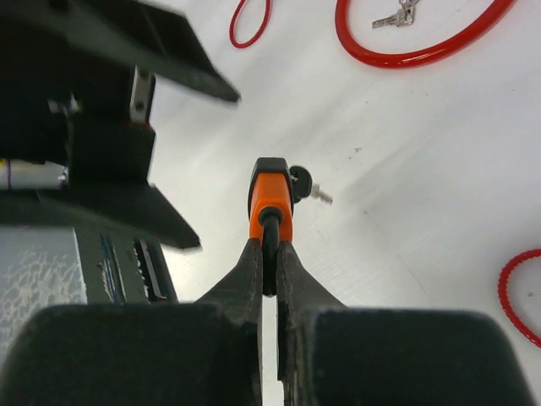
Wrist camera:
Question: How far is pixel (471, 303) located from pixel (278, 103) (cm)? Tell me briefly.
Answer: 27.2 cm

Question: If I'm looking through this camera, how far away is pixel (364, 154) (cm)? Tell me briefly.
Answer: It's roughly 30.7 cm from the lens.

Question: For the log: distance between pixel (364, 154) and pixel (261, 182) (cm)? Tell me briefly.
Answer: That's roughly 17.7 cm.

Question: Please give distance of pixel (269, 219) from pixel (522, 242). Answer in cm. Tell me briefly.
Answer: Best guess: 19.6 cm.

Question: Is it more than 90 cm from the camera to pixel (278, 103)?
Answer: no

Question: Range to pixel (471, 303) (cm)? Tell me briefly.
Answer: About 23.6 cm.

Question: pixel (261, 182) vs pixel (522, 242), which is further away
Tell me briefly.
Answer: Pixel (522, 242) sits farther back.

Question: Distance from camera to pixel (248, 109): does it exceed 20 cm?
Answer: yes

